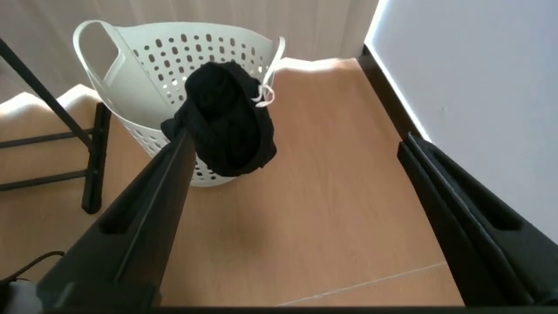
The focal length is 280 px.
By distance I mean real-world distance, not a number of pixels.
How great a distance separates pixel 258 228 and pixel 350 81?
28.42 inches

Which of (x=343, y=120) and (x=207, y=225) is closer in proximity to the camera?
(x=207, y=225)

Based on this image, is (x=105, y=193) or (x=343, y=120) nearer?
(x=105, y=193)

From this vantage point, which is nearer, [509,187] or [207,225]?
[509,187]

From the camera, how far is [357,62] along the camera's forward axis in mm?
1211

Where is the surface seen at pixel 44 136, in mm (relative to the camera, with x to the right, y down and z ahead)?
(-774, -69, 925)

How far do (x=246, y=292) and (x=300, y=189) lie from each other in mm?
328

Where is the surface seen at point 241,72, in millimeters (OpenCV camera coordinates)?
(-77, -174, 585)

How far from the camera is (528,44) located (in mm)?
564

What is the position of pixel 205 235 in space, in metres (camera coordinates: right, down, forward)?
(-0.203, 0.215, 0.789)

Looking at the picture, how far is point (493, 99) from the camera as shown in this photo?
2.145 ft

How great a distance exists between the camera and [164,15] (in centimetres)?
86.0

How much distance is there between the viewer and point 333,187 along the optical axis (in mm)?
893

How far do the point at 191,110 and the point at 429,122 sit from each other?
2.368ft

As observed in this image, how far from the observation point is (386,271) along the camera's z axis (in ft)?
2.507

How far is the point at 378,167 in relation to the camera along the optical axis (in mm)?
941

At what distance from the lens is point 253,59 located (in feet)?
2.631

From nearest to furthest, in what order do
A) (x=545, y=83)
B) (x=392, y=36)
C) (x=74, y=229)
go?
(x=545, y=83), (x=74, y=229), (x=392, y=36)

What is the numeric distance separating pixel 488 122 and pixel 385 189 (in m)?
0.333

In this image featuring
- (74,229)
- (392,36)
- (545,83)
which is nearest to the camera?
(545,83)

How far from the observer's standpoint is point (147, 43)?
0.770 m

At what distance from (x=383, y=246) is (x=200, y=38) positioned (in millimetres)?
784

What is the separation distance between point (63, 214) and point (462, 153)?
112.6 centimetres
